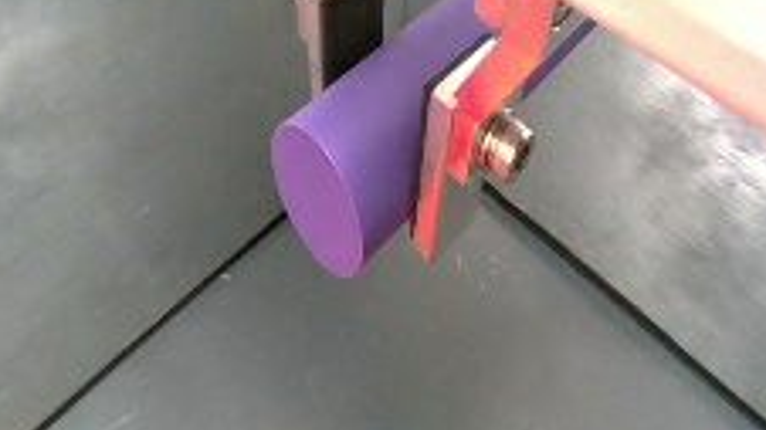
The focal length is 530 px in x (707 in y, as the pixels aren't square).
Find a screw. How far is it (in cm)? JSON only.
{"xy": [506, 143], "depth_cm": 12.3}
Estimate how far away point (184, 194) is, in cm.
35.2
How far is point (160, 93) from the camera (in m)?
0.340
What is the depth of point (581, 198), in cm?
36.6
